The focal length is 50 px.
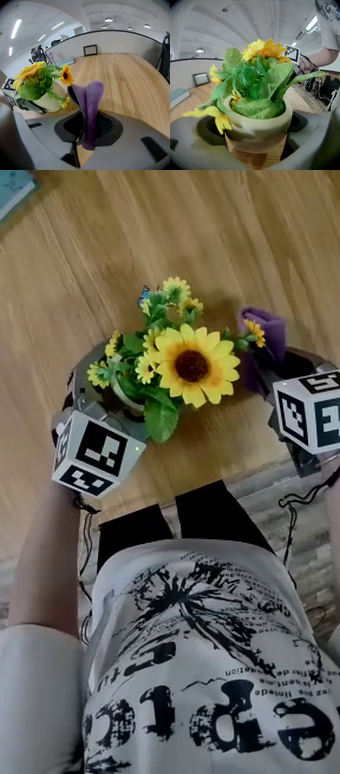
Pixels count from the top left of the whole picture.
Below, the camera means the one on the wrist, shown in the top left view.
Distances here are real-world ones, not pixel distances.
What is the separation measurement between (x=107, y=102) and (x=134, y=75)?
0.667ft

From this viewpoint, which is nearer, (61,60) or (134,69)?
(134,69)

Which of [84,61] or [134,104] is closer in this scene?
[134,104]

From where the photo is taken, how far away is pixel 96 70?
0.28m

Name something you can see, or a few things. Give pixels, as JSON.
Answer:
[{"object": "purple cloth", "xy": [91, 99]}]

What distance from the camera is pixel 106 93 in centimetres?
16.7

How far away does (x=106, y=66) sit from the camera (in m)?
0.28

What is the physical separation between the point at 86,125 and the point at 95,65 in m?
0.33

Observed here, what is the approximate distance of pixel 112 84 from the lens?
0.603 feet

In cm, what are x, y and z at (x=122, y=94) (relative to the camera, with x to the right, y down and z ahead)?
(13.0, 3.3, 14.5)

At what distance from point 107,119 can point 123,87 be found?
0.16 m

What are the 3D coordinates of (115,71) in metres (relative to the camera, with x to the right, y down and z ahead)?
(0.161, -0.074, 0.233)

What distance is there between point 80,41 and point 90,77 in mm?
497

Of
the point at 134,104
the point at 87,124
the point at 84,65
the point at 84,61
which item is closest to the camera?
the point at 87,124

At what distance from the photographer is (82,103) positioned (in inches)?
3.53

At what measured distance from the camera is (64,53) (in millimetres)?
586

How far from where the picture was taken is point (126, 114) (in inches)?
3.97

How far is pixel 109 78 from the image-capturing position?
8.18 inches
